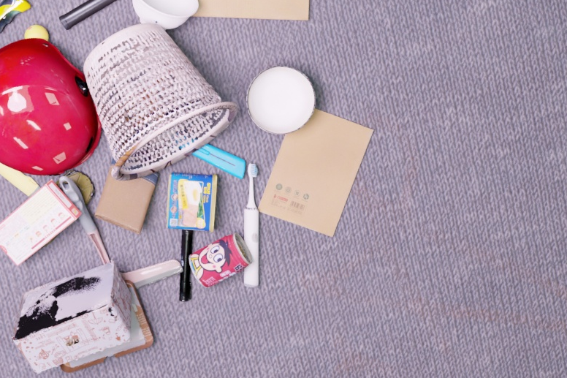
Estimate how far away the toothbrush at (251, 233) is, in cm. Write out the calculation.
Edge pixels: (251, 163), (251, 287)
Real span across the line of sight ≈ 22.0 cm
Span in the image = 287 − 163 = 124 px
Focal length ≈ 670 px
Depth = focal length × real span ÷ span in the image = 670 × 22.0 ÷ 124 = 118.9 cm
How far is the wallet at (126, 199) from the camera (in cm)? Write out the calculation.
Edge pixels: (155, 173), (134, 232)
Real span across the line of sight ≈ 10.7 cm
Span in the image = √((155 − 134)² + (232 − 173)²) = 63 px
Depth = focal length × real span ÷ span in the image = 670 × 10.7 ÷ 63 = 113.8 cm
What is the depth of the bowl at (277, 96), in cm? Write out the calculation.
Edge pixels: (247, 100), (316, 100)
Real span across the line of sight ≈ 11.9 cm
Span in the image = 316 − 247 = 69 px
Depth = focal length × real span ÷ span in the image = 670 × 11.9 ÷ 69 = 115.6 cm
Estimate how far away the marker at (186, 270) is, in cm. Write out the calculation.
Edge pixels: (187, 229), (185, 301)
Real span across the line of sight ≈ 12.9 cm
Span in the image = √((187 − 185)² + (301 − 229)²) = 72 px
Depth = focal length × real span ÷ span in the image = 670 × 12.9 ÷ 72 = 120.0 cm
